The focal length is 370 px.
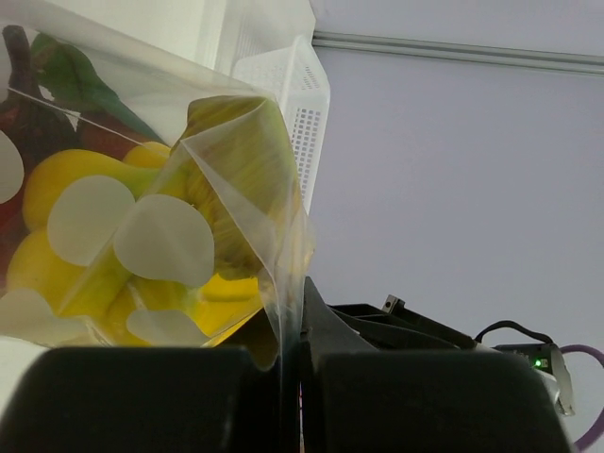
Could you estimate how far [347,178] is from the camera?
0.937 metres

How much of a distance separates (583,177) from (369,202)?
477mm

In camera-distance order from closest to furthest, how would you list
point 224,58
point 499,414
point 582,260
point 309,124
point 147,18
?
point 499,414 < point 147,18 < point 224,58 < point 309,124 < point 582,260

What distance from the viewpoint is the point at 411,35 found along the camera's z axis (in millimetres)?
848

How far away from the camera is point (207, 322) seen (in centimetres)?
13.7

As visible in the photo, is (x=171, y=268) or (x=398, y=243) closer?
(x=171, y=268)

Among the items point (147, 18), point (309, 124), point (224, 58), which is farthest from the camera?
point (309, 124)

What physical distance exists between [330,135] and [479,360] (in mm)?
947

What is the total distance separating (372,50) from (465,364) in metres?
1.000

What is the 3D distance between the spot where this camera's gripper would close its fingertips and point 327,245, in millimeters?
806

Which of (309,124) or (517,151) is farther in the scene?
(517,151)

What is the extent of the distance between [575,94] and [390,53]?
1.398ft

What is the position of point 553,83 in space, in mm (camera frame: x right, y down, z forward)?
(567, -332, 824)

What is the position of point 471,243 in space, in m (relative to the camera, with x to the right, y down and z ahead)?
(0.400, 0.031, 0.871)

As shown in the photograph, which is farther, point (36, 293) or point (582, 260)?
point (582, 260)

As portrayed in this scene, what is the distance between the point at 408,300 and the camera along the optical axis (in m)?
0.908

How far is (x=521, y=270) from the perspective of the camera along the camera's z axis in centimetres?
84.8

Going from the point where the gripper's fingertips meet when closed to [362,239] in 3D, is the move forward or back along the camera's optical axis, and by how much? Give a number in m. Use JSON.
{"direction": "forward", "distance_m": 0.782}

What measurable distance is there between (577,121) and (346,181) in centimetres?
53.2

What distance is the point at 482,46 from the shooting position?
834 millimetres

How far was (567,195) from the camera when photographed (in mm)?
822

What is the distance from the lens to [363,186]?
928 mm

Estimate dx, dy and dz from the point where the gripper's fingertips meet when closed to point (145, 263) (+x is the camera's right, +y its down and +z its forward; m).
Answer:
(-0.057, -0.007, -0.013)

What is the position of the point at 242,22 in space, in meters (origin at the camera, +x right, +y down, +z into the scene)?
(-0.091, -0.309, 0.542)

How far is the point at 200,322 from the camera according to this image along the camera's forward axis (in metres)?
0.138

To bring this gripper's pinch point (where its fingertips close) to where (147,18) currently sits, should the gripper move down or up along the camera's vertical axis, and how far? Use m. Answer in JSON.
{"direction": "up", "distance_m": 0.231}

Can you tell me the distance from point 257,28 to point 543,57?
65.2 centimetres
